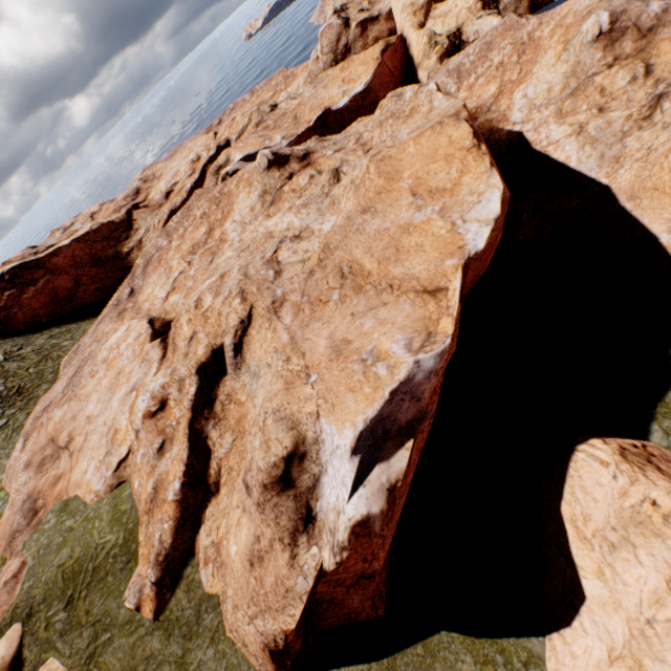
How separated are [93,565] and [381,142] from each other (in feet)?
111

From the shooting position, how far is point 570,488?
13.1m

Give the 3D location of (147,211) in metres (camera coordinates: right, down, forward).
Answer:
(-28.36, -18.72, 50.56)

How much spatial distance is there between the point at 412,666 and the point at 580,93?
36.3 metres

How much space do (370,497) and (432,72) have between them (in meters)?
45.9

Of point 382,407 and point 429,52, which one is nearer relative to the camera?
point 382,407

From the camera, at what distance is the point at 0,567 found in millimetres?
18391

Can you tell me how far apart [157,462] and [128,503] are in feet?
9.75

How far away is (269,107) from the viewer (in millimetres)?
48438

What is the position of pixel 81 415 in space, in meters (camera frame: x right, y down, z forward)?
(-18.59, 5.86, 24.53)

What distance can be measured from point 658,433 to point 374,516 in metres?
13.3

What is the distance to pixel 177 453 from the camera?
1775 centimetres

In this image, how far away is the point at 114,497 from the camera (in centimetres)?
1928

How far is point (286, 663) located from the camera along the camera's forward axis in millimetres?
12523

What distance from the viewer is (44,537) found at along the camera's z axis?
19.0 metres

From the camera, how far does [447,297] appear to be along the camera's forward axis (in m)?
14.7

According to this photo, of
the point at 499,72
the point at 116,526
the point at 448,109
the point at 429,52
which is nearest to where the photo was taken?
the point at 116,526

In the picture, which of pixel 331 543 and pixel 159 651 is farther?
pixel 159 651

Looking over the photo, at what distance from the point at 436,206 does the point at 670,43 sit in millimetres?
20854

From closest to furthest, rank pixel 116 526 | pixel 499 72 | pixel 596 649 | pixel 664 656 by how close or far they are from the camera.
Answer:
1. pixel 664 656
2. pixel 596 649
3. pixel 116 526
4. pixel 499 72

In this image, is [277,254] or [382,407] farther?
[277,254]

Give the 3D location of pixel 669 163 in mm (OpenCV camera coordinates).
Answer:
(19051, -9839, 19141)

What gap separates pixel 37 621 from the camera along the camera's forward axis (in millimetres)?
15930
